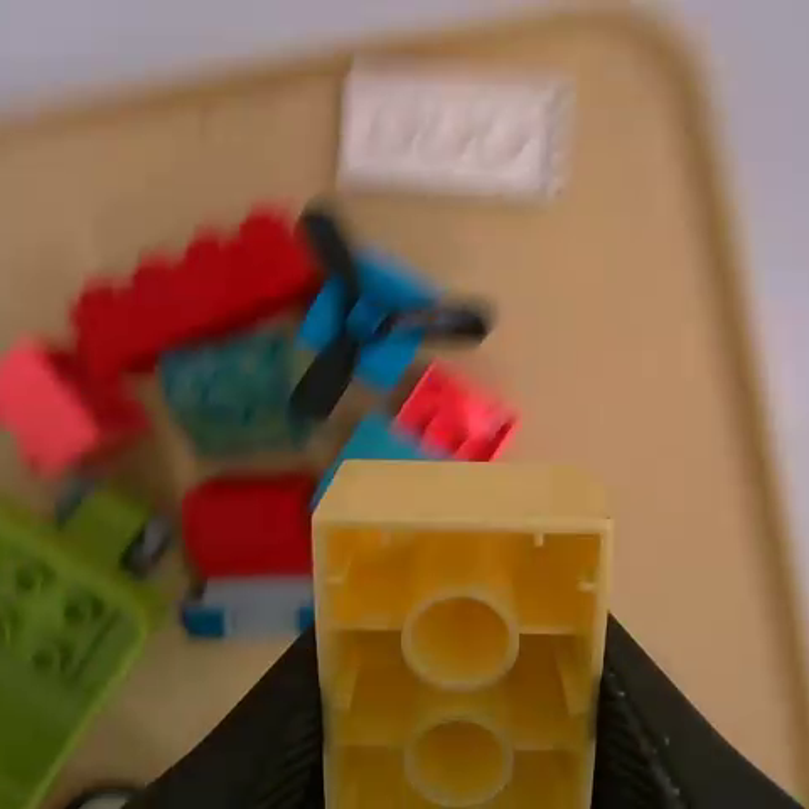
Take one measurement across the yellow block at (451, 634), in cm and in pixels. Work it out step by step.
Real size ≈ 3.4 cm
Opposite edges: (317, 634), (605, 634)
Apparent size = 605 - 317 = 288 px
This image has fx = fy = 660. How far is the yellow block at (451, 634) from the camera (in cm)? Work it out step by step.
Distance = focal length · real size / apparent size = 660 · 3.4 / 288 = 7.8 cm
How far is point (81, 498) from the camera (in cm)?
18.7
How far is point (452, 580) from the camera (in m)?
0.076
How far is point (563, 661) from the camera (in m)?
0.080
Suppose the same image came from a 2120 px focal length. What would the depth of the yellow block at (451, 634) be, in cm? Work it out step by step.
Distance = focal length · real size / apparent size = 2120 · 3.4 / 288 = 25.0 cm
